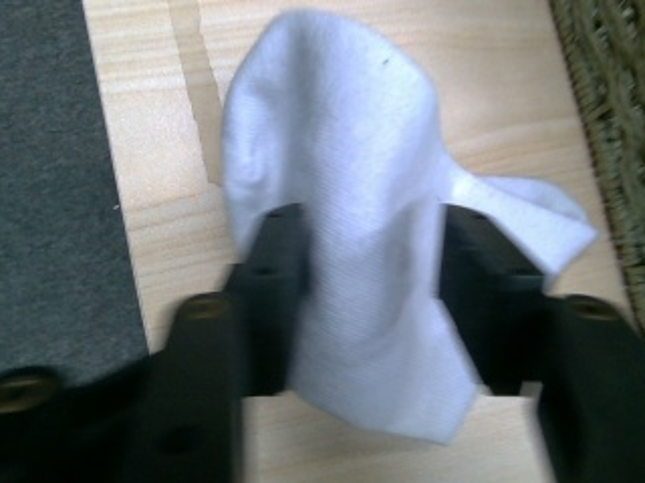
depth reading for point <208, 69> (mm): 144
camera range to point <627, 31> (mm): 127
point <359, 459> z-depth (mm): 137
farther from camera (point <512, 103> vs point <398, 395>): point <512, 103>
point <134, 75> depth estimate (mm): 142
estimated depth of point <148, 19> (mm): 143
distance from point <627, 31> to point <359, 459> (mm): 156
